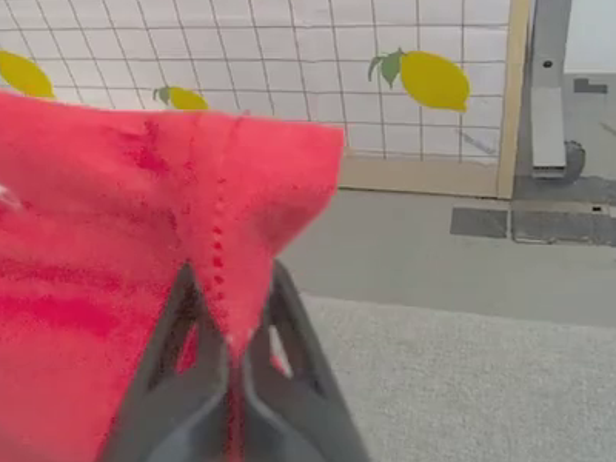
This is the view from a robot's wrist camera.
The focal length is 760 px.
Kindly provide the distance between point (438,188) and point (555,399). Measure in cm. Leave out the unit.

61.6

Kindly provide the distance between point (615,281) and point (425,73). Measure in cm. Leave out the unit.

33.3

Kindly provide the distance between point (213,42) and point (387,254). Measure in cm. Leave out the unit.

36.1

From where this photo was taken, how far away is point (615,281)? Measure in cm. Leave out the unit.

95.4

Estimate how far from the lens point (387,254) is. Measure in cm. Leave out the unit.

103.1

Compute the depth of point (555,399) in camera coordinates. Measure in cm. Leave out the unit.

48.4

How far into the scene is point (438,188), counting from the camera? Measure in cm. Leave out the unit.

107.7

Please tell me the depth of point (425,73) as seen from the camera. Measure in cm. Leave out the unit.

93.8

